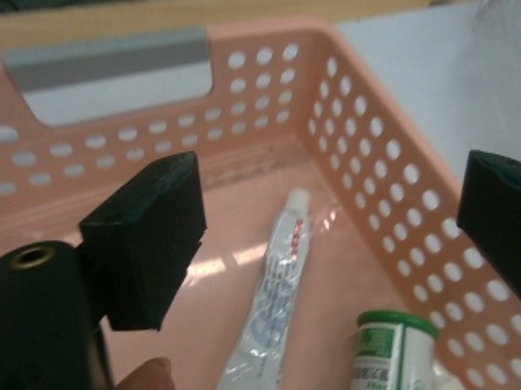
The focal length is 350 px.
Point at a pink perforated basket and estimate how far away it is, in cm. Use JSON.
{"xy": [318, 134], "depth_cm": 22.3}
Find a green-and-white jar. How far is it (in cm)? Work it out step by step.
Pixel: (394, 358)
Endpoints: (360, 348), (431, 355)
Size in the image = √((431 − 360)² + (355 − 348)²) = 71 px
True size ≈ 3.1 cm
Distance from the camera = focal length × true size ÷ size in the image = 350 × 3.1 ÷ 71 = 15.3 cm
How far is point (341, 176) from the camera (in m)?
0.21
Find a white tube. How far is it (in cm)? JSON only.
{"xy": [253, 369], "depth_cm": 15.7}
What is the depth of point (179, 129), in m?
0.19
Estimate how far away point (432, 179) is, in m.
0.15
